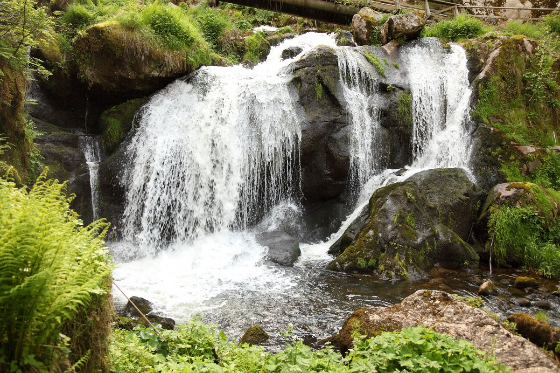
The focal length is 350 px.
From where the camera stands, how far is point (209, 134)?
439 inches

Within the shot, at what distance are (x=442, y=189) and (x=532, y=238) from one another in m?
2.35

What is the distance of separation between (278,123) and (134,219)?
211 inches

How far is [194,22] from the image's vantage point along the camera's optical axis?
559 inches

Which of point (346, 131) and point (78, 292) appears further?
point (346, 131)

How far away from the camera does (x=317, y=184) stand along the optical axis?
1138 cm

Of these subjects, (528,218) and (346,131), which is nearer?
(528,218)

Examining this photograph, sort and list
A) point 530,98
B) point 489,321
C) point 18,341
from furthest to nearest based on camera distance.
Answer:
point 530,98 → point 489,321 → point 18,341

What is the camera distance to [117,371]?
2.90 meters

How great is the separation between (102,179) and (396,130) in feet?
32.2

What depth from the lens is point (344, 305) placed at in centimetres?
642

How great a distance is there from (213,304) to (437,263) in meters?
5.46

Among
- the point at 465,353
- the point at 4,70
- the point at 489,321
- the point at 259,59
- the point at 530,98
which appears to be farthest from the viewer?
the point at 259,59

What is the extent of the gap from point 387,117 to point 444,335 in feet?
31.5

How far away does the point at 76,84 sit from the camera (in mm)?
11477

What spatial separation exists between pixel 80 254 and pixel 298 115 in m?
9.43

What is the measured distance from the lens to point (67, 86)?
1147 centimetres

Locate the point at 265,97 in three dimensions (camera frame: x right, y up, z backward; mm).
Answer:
(-496, 3013, -11695)

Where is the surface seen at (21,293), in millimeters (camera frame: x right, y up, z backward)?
(-1528, -630, -2049)

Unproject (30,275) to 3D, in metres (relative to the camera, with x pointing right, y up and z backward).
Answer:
(-1.54, -0.55, -2.14)

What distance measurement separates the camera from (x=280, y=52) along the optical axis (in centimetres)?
1587

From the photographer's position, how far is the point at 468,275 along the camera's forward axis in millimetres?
7984
